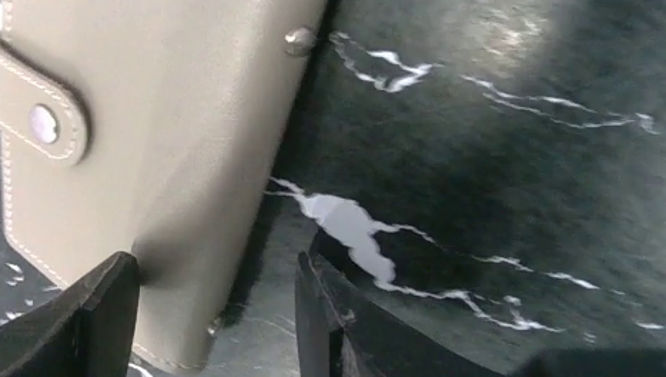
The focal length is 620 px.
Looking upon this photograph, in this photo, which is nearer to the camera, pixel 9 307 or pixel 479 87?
pixel 479 87

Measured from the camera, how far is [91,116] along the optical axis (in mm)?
140

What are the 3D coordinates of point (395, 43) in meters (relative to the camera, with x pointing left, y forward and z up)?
(-0.012, 0.133, 0.030)

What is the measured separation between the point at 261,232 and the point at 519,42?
0.073m

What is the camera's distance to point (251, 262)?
0.159 m

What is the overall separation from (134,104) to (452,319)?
8.7 cm

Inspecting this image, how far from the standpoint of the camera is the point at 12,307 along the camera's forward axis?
19.7 centimetres

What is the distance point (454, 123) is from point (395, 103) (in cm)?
1.3

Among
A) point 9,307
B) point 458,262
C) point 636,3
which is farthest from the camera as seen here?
point 9,307

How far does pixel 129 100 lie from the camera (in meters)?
0.135

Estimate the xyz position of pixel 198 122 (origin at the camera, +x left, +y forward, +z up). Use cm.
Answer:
(2.9, 13.1, 1.4)

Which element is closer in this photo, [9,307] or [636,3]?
[636,3]

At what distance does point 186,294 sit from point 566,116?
9.2 centimetres

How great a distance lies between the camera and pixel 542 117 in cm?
12.8

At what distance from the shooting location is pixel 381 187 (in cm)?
14.2

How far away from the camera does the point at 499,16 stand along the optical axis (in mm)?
125

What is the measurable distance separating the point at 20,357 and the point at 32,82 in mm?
85

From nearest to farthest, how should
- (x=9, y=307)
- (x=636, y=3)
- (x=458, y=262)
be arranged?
(x=636, y=3) < (x=458, y=262) < (x=9, y=307)

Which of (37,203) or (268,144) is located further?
(37,203)

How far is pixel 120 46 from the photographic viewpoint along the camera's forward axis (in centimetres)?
13.1

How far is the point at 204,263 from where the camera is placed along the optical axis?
14.4cm

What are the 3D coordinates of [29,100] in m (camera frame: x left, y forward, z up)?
(0.074, 0.142, 0.021)

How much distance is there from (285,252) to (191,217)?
27 millimetres
